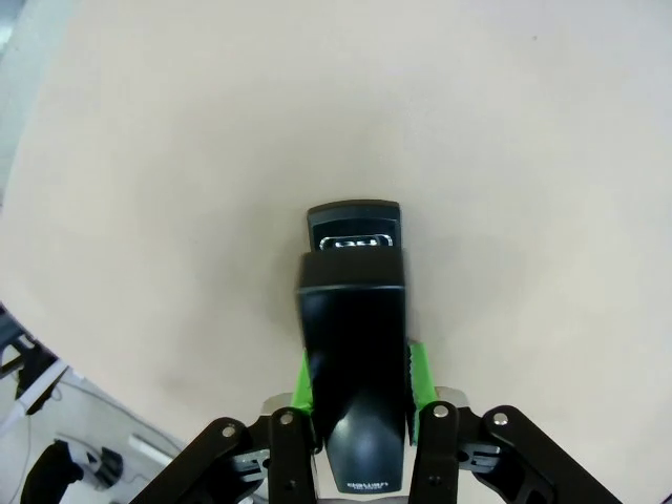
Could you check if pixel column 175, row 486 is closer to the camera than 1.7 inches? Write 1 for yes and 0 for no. 0
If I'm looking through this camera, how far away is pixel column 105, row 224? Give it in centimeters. Depth: 13.9 centimeters.
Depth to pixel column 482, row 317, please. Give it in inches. Somewhere near 5.9 inches.
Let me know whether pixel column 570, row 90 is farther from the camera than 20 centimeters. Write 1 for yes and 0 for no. 0
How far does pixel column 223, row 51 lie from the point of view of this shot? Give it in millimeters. Pixel column 223, row 51 sits about 118 millimeters away.
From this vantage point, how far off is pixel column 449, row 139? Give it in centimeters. Approximately 12.8 centimeters.
